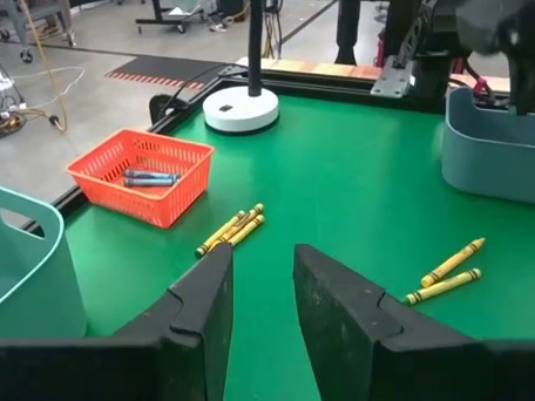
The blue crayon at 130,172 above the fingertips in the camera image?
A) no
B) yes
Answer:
B)
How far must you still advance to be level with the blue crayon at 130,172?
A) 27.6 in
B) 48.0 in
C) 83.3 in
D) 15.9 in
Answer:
D)
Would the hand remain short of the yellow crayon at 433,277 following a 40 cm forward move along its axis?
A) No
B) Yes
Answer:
A)
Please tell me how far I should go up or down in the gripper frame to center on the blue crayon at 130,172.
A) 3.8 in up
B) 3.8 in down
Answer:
B)
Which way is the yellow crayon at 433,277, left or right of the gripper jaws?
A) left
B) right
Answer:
B)
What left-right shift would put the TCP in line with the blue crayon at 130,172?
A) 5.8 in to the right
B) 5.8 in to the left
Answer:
B)
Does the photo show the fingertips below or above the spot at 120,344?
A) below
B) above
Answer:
B)
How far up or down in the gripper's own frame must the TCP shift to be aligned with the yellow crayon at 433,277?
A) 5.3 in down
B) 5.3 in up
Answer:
A)
